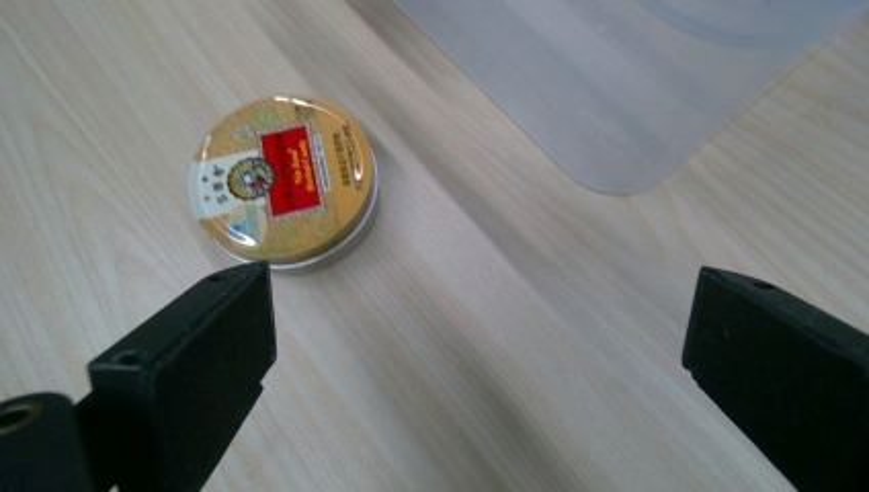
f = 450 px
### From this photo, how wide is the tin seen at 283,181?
7.0 cm

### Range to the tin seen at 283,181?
16.6 cm

